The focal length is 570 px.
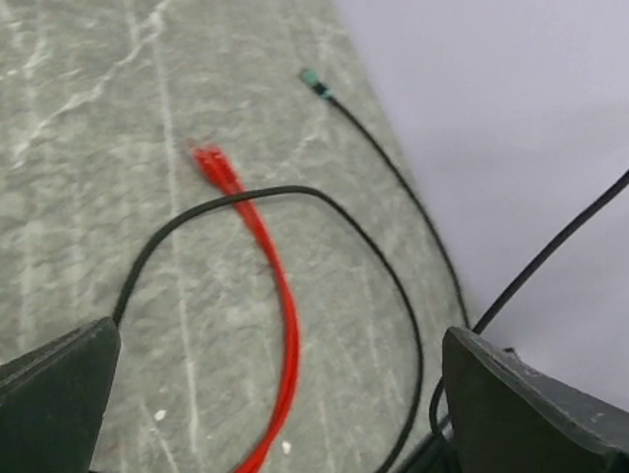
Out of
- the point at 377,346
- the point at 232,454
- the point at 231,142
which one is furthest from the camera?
the point at 377,346

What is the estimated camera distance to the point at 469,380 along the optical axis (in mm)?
124

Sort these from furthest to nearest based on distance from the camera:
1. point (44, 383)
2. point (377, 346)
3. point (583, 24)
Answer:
point (583, 24), point (377, 346), point (44, 383)

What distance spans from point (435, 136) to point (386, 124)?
7.6 centimetres

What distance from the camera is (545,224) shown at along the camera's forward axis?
73.6 cm

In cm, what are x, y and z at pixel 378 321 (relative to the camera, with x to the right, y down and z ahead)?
(6.3, 8.4, 56.0)

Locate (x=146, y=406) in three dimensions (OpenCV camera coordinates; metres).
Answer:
(-0.099, 0.100, 0.329)

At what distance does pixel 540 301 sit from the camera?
75.5cm

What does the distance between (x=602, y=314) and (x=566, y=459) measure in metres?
0.719

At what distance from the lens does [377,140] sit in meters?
0.729

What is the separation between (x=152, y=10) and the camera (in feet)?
1.607

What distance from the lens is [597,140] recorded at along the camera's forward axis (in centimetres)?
69.0

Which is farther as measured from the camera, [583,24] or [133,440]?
[583,24]

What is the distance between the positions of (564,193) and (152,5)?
1.713ft

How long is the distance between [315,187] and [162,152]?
0.611 ft

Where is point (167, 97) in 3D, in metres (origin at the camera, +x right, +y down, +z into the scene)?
(-0.117, -0.111, 0.458)

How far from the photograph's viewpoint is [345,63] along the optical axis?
75.1 centimetres

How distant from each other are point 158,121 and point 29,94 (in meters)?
0.100

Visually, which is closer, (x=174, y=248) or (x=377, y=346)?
(x=174, y=248)

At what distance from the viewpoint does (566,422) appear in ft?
0.277

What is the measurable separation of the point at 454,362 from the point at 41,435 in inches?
3.61

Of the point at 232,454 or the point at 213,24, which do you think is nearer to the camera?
the point at 232,454

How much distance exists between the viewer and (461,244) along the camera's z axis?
0.801 metres
